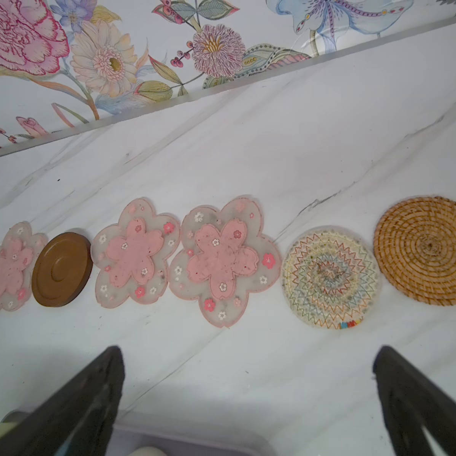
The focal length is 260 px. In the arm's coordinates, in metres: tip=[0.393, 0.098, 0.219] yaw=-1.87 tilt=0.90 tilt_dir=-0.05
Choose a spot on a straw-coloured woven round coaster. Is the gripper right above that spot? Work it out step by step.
Straw-coloured woven round coaster: pixel (435, 251)
Spot straight below the gripper: (300, 340)
Error right in the picture ≈ 0.145 m
Error up in the picture ≈ 0.079 m
Picture right, in the arm's axes = (cos(yaw), sin(yaw)) = (cos(-1.87), sin(-1.87)) = (-0.295, -0.956)
Picture up, in the arm's axes = (-sin(yaw), cos(yaw)) = (0.956, -0.295)
Move = error right × picture right + error up × picture up = 0.145 × (-0.295, -0.956) + 0.079 × (0.956, -0.295) = (0.033, -0.162) m
New position = tip + move = (0.393, 0.098) + (0.033, -0.162) = (0.426, -0.064) m
Distance to move = √(0.033² + (-0.162)²) = 0.165 m
Lined up (within 0.02 m)? 0.165 ≥ 0.02, so no
